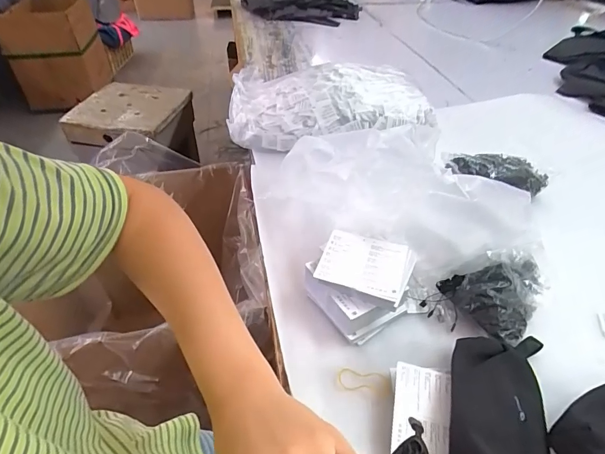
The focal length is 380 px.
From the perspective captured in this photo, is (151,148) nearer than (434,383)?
No

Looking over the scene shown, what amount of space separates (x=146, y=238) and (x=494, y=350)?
1.219 ft

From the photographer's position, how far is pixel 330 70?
0.836m

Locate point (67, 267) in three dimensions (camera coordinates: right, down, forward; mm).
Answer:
(-173, 29, 278)

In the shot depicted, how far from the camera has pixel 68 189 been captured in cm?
26.8

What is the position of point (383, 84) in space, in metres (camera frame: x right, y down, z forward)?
(0.171, -0.299, 0.796)

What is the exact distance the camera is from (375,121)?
736mm

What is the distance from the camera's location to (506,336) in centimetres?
44.5

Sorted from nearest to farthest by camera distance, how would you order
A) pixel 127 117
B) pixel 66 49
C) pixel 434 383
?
pixel 434 383 → pixel 127 117 → pixel 66 49

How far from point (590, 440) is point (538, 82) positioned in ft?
4.350

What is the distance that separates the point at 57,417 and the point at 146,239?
0.472 feet

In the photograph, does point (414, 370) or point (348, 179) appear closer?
point (414, 370)

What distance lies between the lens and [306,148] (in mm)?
589

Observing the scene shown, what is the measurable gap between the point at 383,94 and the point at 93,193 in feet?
2.073

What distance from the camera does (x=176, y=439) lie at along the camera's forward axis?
0.383 m

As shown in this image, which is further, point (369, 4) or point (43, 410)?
point (369, 4)

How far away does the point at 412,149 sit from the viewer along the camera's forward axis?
1.590 feet

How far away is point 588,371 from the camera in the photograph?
444mm

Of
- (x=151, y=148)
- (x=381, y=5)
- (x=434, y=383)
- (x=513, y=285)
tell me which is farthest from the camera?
(x=381, y=5)

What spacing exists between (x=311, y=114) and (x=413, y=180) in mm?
332

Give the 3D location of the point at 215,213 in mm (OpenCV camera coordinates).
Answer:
(-241, -37, 1050)

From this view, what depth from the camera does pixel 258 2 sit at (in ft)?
5.388

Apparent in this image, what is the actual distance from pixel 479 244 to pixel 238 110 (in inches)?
22.26
